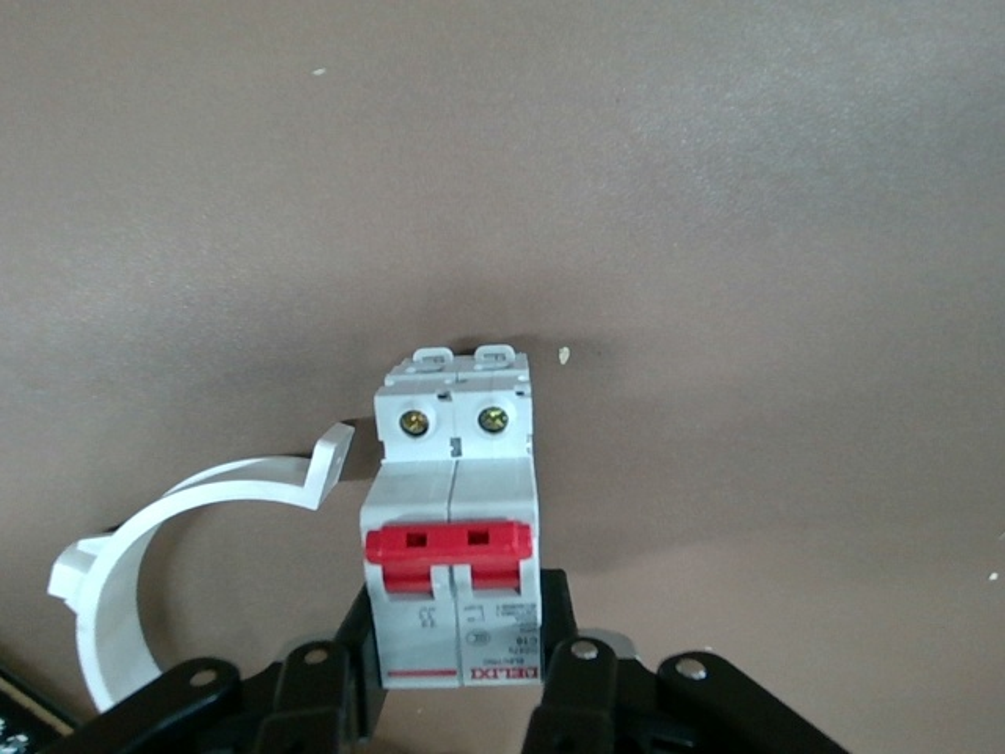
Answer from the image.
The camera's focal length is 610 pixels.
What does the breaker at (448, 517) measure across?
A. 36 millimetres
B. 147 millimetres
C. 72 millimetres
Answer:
A.
